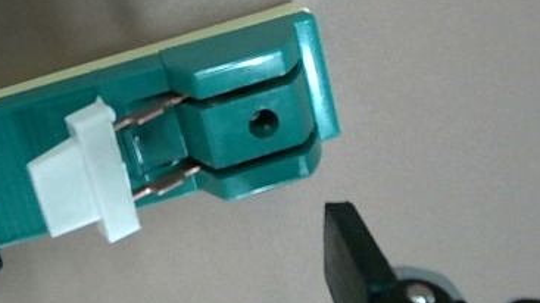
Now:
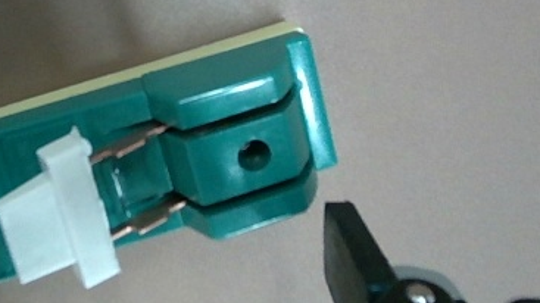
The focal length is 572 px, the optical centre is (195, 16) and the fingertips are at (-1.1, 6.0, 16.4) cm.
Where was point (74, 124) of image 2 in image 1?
[98, 94]
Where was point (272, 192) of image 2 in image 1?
[279, 157]
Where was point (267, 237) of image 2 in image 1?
[273, 203]
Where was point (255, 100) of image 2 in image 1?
[264, 73]
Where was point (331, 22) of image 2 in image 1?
[336, 3]
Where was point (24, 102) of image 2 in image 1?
[50, 75]
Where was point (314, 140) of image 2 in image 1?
[318, 112]
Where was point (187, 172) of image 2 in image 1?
[202, 139]
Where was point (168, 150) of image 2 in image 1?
[184, 119]
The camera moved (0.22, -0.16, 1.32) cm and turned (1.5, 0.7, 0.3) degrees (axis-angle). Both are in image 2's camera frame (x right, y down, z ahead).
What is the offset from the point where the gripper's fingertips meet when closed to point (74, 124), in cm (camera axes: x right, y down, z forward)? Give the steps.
In image 1: (98, 94)
Lens distortion: small
Corrected for the turn = (98, 94) rotated by (-1.5, -0.7, -0.3) degrees = (91, 110)
Shift in x = 91 - 74 = 17 px
Pixels from centre = 91 - 195 = -104 px
Depth = (focal length × move right - pixels from centre × move ahead) / shift = (572 × 0.22 - (-104) × 1.32) / 17 = (125.84 - (-137.28)) / 17 = 263.12 / 17 = 15.5 cm
Right of the camera = (x - centre x) × depth / focal length = (74 - 195) × 15.5 / 572 = -3.3 cm
Down from the camera = (y - centre y) × depth / focal length = (124 - 16) × 15.5 / 572 = 2.9 cm
Offset = (right, down, depth) - fingertips = (-3.3, 2.9, 15.5) - (-1.1, 6.0, 16.4) = (-2.2, -3.1, -0.9) cm
Between the fingers? no
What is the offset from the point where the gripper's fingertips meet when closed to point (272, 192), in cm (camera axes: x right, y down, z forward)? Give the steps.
In image 1: (279, 157)
Lens distortion: small
Corrected for the turn = (279, 157) rotated by (-1.5, -0.7, -0.3) degrees = (273, 172)
Shift in y = 172 - 192 = -20 px
Pixels from centre = 172 - 16 = 156 px
Depth = (focal length × move down - pixels from centre × move ahead) / shift = (572 × (-0.16) - 156 × 1.32) / (-20) = (-91.52 - 205.92) / (-20) = -297.44 / (-20) = 14.9 cm
Right of the camera = (x - centre x) × depth / focal length = (272 - 195) × 14.9 / 572 = 2.0 cm
Down from the camera = (y - centre y) × depth / focal length = (192 - 16) × 14.9 / 572 = 4.6 cm
Offset = (right, down, depth) - fingertips = (2.0, 4.6, 14.9) - (-1.1, 6.0, 16.4) = (3.1, -1.4, -1.5) cm
Between the fingers? maybe
